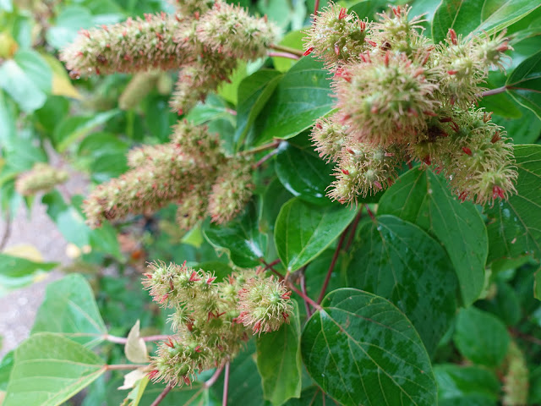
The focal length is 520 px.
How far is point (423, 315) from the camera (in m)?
0.311
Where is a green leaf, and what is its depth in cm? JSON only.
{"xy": [407, 275], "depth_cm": 31.5}
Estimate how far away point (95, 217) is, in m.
0.339
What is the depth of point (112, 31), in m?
0.306
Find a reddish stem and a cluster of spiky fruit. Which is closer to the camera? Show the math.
Reddish stem: at (332, 265), depth ≈ 31.6 cm
Cluster of spiky fruit: at (408, 105), depth ≈ 20.1 cm
Compare the depths: 20.1 < 31.6
Closer: cluster of spiky fruit
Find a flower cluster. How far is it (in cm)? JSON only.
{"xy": [175, 180], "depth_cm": 33.4}
